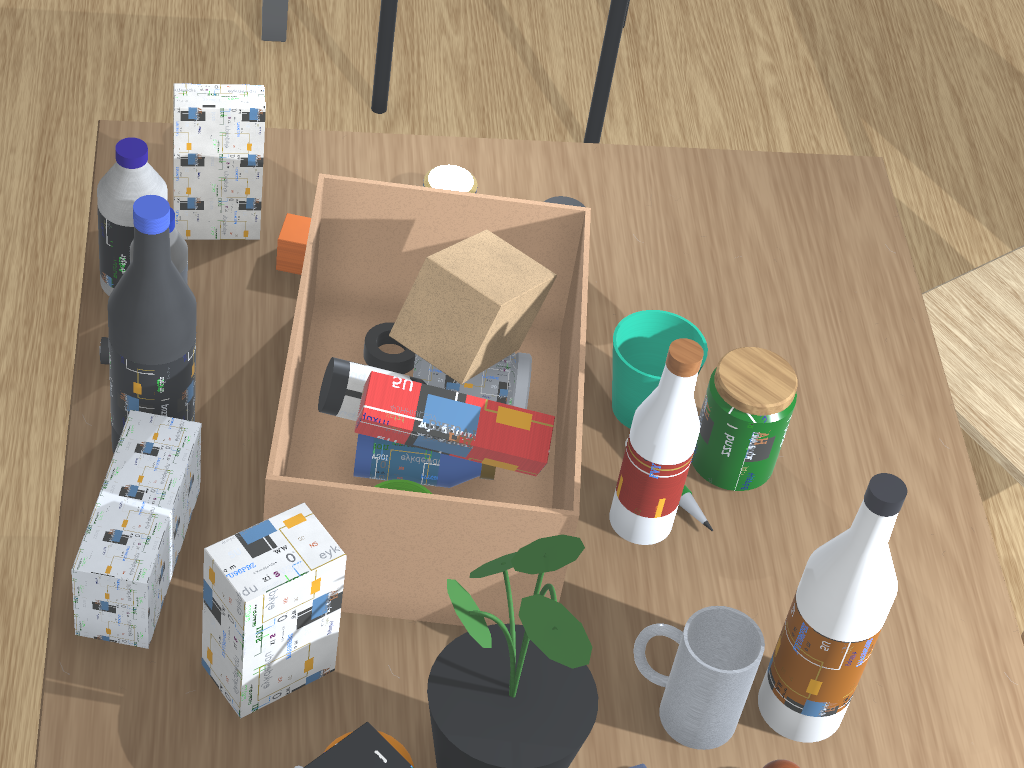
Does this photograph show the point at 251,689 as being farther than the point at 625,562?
No

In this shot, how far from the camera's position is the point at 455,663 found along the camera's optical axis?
1635mm

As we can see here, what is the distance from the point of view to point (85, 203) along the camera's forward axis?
11.036 feet

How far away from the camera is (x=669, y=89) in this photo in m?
3.755

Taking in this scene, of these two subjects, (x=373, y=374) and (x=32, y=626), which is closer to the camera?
(x=373, y=374)

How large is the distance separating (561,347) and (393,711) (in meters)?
0.456

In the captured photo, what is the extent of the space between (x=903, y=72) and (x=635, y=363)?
2.045 m

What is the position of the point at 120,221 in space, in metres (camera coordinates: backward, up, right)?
(-1.947, 0.155, -0.373)

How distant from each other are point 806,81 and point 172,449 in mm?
2291

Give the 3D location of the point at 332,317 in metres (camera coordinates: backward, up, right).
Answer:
(-2.044, 0.066, -0.179)

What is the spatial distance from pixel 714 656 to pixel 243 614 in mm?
418

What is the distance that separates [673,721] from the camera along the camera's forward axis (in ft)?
5.729

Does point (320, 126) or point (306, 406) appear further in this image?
point (320, 126)

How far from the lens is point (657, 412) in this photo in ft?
5.868

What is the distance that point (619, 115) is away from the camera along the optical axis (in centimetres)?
368.7

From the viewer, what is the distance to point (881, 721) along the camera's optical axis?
1798 mm

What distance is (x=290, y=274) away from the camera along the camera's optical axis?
2.082 m

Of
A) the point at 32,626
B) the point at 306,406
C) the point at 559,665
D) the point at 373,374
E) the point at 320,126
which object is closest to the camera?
the point at 559,665

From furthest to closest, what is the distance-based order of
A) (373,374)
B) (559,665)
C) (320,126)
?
(320,126), (373,374), (559,665)

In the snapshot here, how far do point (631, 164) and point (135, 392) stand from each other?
0.701 metres

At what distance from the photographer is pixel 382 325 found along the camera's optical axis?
6.623 ft

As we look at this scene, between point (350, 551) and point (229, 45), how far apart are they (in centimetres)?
211.5

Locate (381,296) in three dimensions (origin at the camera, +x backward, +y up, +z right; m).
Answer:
(-2.046, 0.087, -0.130)
